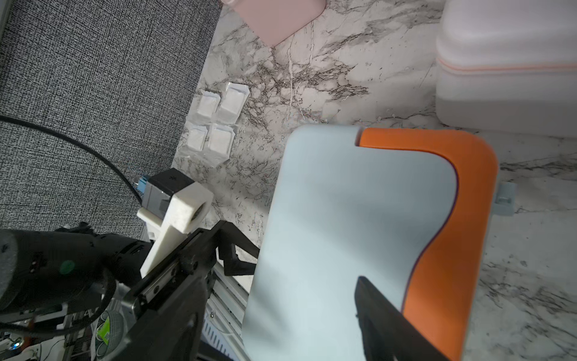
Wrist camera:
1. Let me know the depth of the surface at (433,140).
About 13.4 cm
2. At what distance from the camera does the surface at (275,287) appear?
About 18.2 cm
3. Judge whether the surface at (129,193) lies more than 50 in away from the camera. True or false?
False
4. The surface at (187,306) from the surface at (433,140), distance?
About 16.3 cm
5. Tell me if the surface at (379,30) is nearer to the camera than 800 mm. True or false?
True
